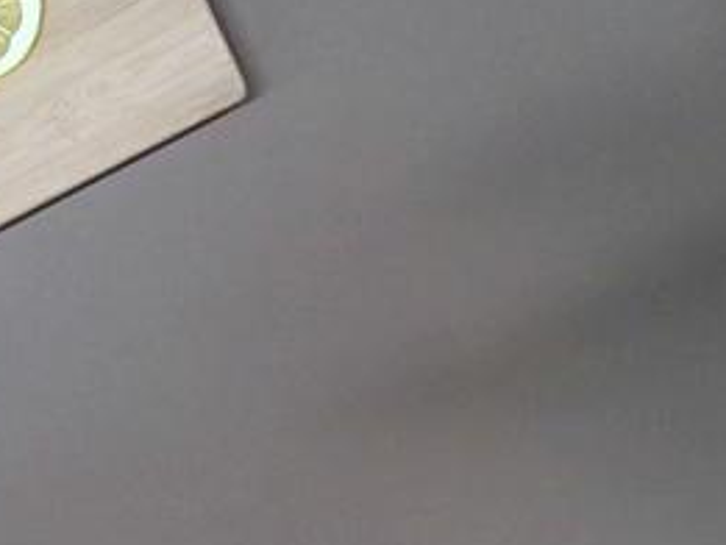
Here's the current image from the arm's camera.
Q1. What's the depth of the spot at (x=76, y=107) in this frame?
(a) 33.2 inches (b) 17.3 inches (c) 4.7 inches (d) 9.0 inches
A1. (b)

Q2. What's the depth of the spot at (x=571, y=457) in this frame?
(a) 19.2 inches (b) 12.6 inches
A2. (a)

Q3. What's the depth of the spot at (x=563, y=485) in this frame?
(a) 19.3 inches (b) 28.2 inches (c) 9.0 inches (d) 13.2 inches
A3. (a)

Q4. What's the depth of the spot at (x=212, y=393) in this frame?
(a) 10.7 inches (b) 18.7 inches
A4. (b)

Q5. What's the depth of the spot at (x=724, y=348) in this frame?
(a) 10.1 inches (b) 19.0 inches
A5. (b)

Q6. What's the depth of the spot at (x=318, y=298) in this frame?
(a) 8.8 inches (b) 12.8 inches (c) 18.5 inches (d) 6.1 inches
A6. (c)

